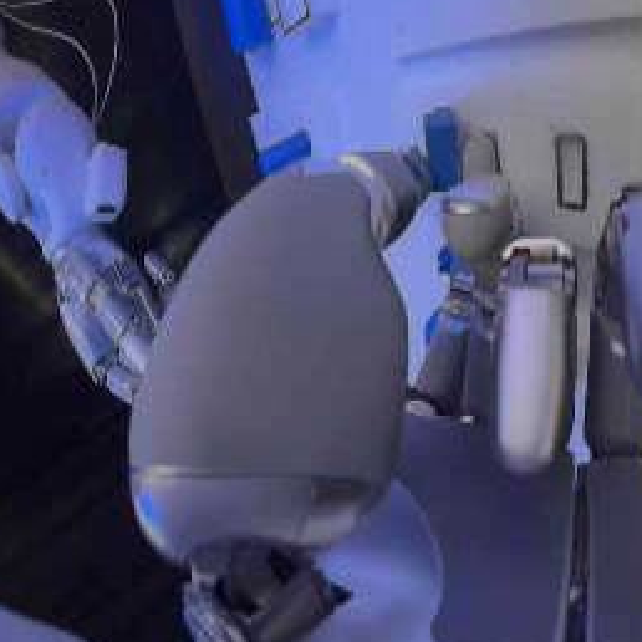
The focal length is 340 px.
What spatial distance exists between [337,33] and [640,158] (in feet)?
0.53

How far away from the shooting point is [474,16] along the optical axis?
0.09 m

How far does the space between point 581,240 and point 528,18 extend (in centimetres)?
6.8

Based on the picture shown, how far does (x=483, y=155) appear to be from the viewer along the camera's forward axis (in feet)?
0.36

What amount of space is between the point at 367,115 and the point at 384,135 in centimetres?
1.6

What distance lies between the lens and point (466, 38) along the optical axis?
96mm

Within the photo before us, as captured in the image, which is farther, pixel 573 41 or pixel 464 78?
pixel 464 78

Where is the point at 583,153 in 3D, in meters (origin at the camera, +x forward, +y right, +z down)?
(0.082, 0.087, -0.041)

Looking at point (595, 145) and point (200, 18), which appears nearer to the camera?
point (595, 145)

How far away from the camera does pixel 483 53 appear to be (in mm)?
98

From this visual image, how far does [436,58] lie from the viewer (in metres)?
0.12

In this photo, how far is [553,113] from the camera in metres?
0.09

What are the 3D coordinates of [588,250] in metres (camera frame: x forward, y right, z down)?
(0.098, 0.099, -0.017)

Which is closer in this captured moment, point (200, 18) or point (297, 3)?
point (297, 3)

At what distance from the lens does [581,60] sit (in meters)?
0.07

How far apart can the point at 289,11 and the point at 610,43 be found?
167mm

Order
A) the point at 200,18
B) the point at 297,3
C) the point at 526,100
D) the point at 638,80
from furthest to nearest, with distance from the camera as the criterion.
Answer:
the point at 200,18 → the point at 297,3 → the point at 526,100 → the point at 638,80

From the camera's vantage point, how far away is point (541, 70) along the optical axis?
82 mm

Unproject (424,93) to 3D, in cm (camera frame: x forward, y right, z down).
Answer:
(13.0, 4.5, -8.1)

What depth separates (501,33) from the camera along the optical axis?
0.08 metres

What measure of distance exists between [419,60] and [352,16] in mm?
48

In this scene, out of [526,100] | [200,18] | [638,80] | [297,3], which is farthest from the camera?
[200,18]

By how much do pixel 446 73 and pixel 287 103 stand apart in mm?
159
